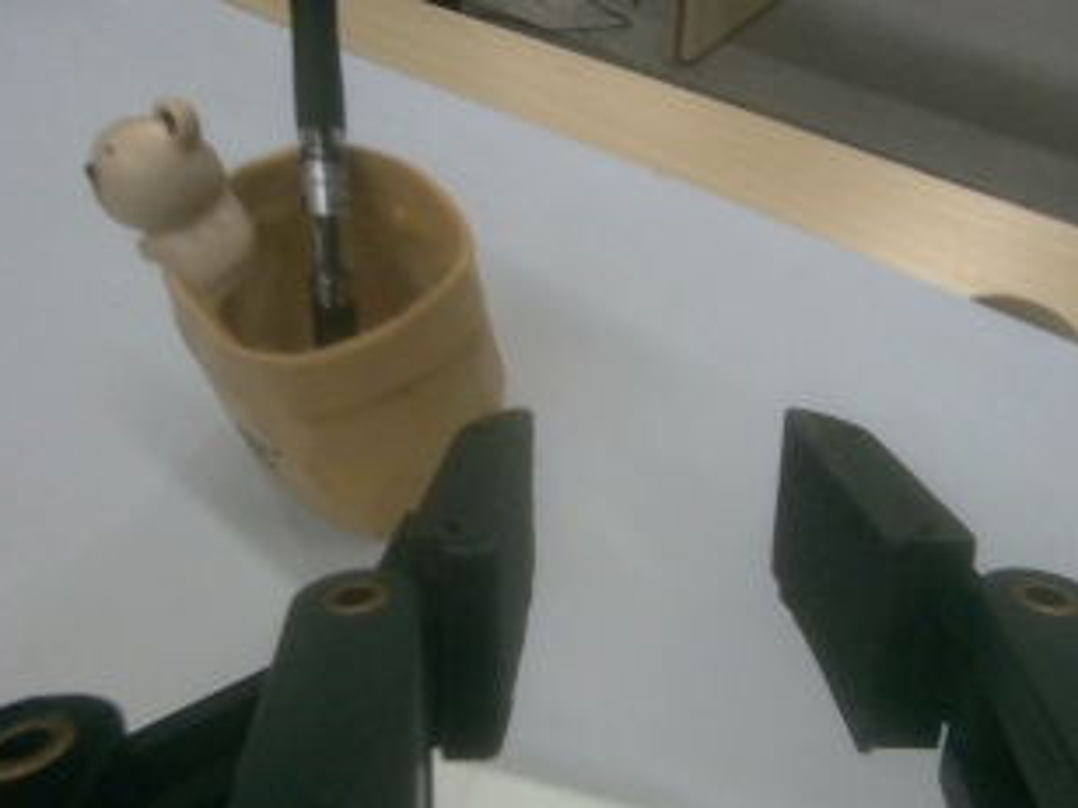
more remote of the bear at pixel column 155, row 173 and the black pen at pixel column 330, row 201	the black pen
